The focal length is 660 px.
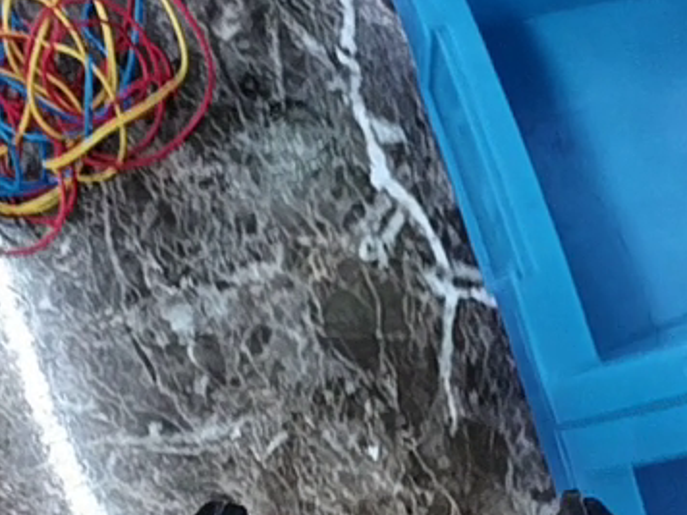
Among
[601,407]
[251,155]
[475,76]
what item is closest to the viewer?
[601,407]

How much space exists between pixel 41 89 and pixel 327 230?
11.6cm

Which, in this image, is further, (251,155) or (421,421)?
(251,155)

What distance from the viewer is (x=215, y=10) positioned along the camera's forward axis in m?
0.24

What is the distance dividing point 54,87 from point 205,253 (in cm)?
8.5

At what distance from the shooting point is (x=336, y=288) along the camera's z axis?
0.719ft

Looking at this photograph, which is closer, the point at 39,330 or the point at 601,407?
the point at 601,407

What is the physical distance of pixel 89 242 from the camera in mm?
227

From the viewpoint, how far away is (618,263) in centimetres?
21.3

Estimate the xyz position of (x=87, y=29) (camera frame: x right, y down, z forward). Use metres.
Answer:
(-0.103, -0.088, 0.240)

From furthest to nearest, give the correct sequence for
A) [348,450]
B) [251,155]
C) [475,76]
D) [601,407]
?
[251,155] > [348,450] > [475,76] > [601,407]

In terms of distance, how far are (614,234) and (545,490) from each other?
3.57 inches

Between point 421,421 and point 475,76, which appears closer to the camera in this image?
point 475,76

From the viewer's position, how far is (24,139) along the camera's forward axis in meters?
0.22

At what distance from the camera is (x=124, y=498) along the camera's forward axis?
207mm

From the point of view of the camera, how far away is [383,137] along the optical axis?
230 millimetres

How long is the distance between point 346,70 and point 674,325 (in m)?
0.15

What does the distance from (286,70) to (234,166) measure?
41 mm

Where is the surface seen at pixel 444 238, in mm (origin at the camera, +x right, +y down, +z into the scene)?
(34, -6, 221)

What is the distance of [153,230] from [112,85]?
5.5 centimetres

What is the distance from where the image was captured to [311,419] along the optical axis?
211mm

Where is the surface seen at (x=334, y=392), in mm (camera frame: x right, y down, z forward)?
(-3, 44, 212)

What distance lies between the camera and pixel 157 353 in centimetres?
21.7
